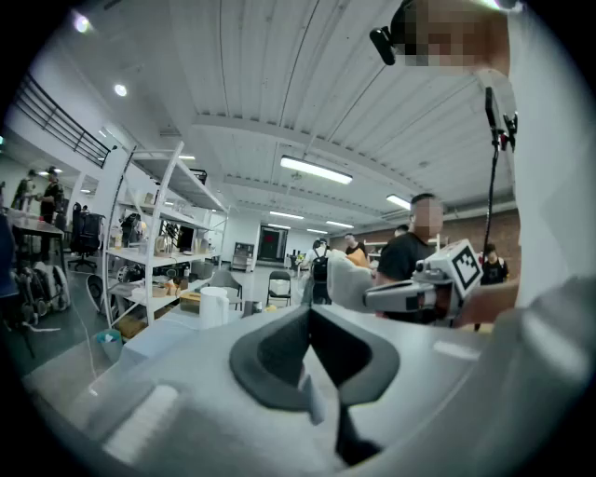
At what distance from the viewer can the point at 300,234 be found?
588.9 cm

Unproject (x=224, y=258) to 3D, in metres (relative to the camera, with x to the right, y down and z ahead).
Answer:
(-3.328, 0.889, 5.319)

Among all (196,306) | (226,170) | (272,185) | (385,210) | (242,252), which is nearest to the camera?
(196,306)

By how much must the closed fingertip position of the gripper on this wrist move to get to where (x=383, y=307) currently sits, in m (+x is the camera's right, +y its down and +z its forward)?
(0.096, 0.041, 0.052)

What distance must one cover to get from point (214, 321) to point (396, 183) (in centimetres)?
307.9

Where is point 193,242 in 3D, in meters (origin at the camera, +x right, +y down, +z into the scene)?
(-2.330, 0.116, 2.469)

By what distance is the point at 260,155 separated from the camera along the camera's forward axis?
7.695 ft

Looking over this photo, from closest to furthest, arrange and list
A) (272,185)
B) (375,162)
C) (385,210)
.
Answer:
(375,162) < (272,185) < (385,210)

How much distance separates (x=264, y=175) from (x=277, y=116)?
1.75m

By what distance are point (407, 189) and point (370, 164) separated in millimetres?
1061

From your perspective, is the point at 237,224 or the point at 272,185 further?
the point at 237,224

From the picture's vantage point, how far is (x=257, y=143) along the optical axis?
204.6cm

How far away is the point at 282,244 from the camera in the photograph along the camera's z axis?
5929mm

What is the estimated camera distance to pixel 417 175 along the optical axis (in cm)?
213.9

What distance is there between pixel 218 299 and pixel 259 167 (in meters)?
2.90

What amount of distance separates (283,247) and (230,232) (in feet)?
7.60

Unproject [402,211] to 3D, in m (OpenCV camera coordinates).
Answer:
(3.078, -0.797, 3.888)

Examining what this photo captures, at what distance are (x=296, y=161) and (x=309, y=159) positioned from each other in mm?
580

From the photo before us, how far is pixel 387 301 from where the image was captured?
0.523 feet

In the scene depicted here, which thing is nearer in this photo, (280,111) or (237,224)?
(280,111)

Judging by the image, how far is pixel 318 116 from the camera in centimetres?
145.2

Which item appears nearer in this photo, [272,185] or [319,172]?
[319,172]

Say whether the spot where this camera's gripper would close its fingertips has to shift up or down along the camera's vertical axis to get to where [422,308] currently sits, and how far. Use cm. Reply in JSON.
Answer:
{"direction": "down", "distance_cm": 4.1}

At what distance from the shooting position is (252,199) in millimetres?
4779

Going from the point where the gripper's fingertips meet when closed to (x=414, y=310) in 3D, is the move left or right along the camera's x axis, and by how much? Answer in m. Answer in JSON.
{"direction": "right", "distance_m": 0.131}

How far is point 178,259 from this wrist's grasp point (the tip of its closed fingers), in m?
1.60

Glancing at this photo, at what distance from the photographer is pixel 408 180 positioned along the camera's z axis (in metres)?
2.33
